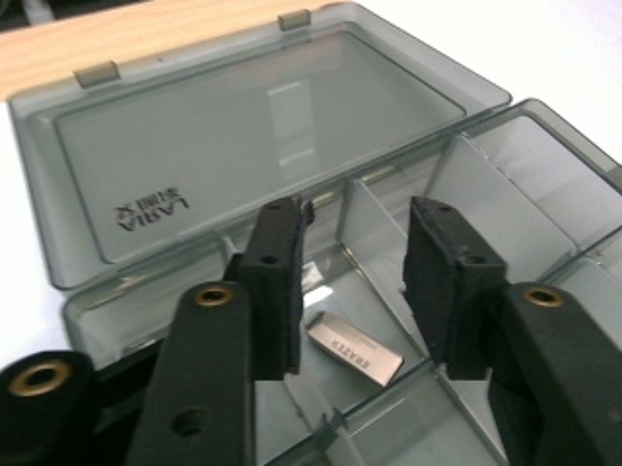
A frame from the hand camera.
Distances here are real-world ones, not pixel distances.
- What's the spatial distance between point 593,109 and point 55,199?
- About 28.2 centimeters
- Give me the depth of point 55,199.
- About 16.7 centimeters
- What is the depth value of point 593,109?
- About 24.0 centimeters
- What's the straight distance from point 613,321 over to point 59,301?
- About 19.4 centimeters
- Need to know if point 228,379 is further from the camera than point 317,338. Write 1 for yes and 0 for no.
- 0
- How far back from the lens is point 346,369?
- About 14.9 centimeters
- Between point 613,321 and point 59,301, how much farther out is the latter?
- About 2.7 centimeters
